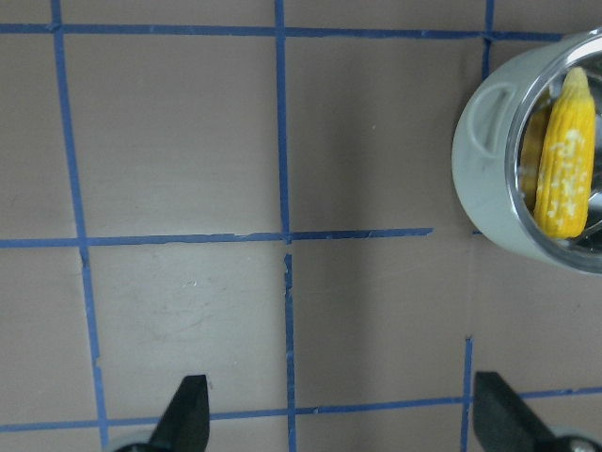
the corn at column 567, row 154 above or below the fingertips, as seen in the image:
above
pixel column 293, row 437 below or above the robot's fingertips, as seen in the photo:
below
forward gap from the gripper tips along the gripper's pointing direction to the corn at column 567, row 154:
311 mm
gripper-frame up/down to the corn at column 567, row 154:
up: 100 mm
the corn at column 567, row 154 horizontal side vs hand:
right
